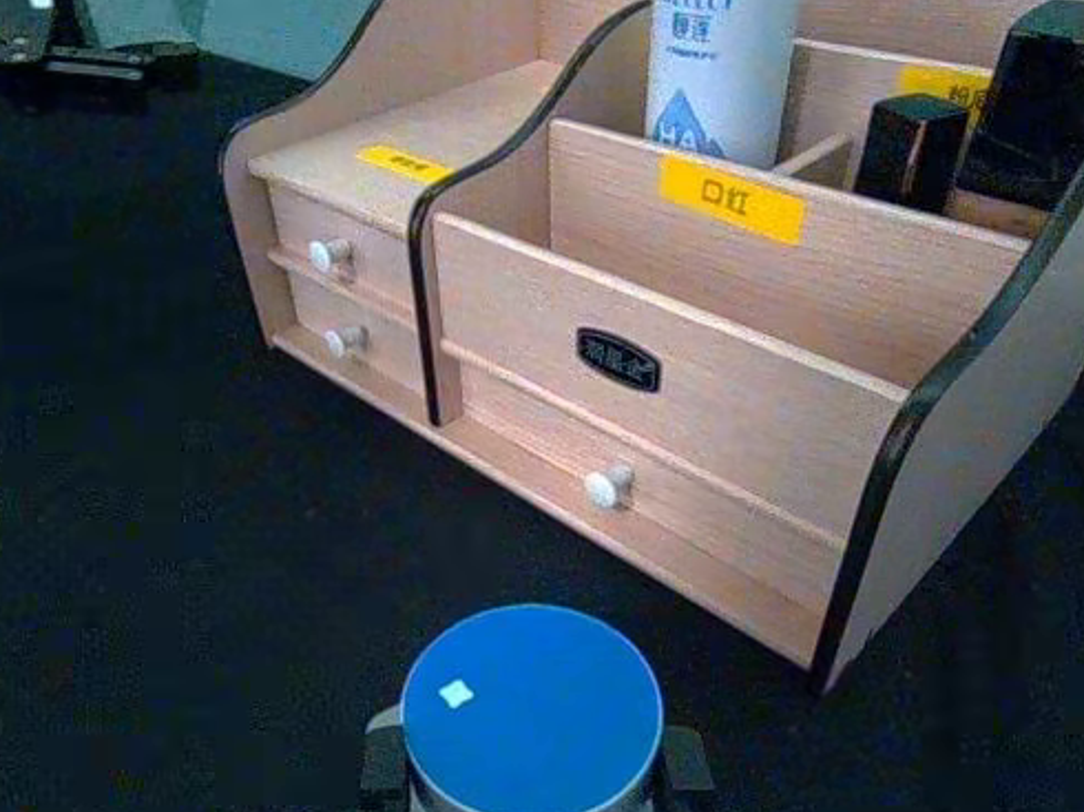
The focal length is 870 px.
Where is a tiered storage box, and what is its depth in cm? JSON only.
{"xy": [717, 377], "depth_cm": 22.6}
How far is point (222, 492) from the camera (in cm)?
32.0
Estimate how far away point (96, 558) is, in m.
0.297
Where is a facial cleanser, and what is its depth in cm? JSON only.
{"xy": [722, 45], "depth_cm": 25.7}
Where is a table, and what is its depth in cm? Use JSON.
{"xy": [58, 512], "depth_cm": 31.6}
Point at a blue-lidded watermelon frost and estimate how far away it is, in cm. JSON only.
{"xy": [529, 753], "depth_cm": 14.8}
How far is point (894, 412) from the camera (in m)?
0.194
